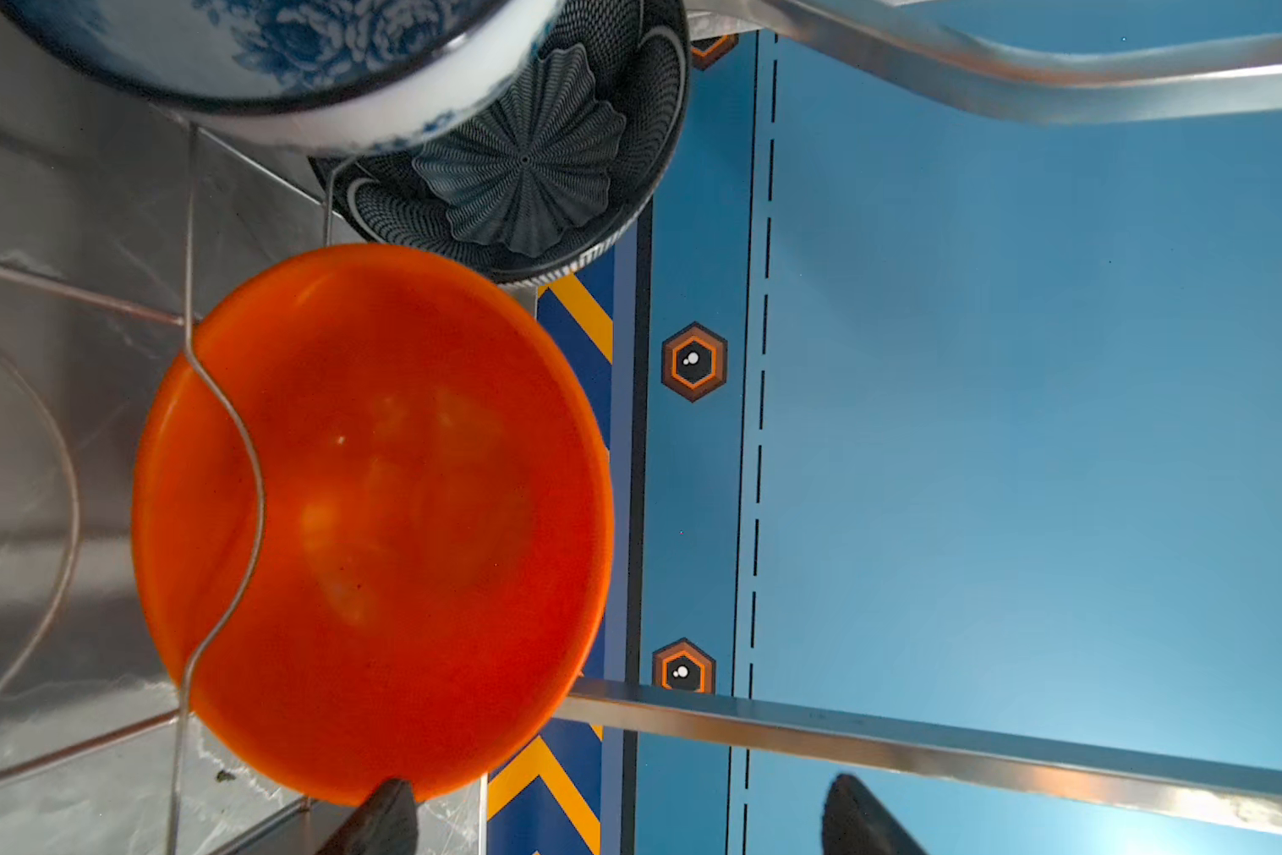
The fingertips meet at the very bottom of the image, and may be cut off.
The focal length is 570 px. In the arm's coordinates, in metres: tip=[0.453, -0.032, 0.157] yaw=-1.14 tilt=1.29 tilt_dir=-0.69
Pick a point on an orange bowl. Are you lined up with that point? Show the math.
Orange bowl: at (394, 659)
Where the gripper would land if lowered straight down: (204, 723)
Error right in the image ≈ 0.030 m
Error up in the image ≈ 0.007 m
Image right, in the arm's axes = (cos(yaw), sin(yaw)) = (cos(-1.14), sin(-1.14)) = (0.418, -0.909)
Image up, in the arm's axes = (-sin(yaw), cos(yaw)) = (0.909, 0.418)
Move = error right × image right + error up × image up = 0.030 × (0.418, -0.909) + 0.007 × (0.909, 0.418) = (0.019, -0.024) m
Goal = tip + move = (0.453, -0.032) + (0.019, -0.024) = (0.472, -0.056) m
Distance to move = √(0.019² + (-0.024)²) = 0.031 m
Lined up (within 0.02 m)? 0.031 ≥ 0.02, so no
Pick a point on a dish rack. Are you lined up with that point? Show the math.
Dish rack: at (952, 70)
Where the gripper would land if lowered straight down: (204, 723)
Error right in the image ≈ 0.122 m
Error up in the image ≈ 0.173 m
Image right, in the arm's axes = (cos(yaw), sin(yaw)) = (cos(-1.14), sin(-1.14)) = (0.418, -0.909)
Image up, in the arm's axes = (-sin(yaw), cos(yaw)) = (0.909, 0.418)
Move = error right × image right + error up × image up = 0.122 × (0.418, -0.909) + 0.173 × (0.909, 0.418) = (0.208, -0.039) m
Goal = tip + move = (0.453, -0.032) + (0.208, -0.039) = (0.661, -0.071) m
Distance to move = √(0.208² + (-0.039)²) = 0.212 m
Lined up (within 0.02 m)? 0.212 ≥ 0.02, so no
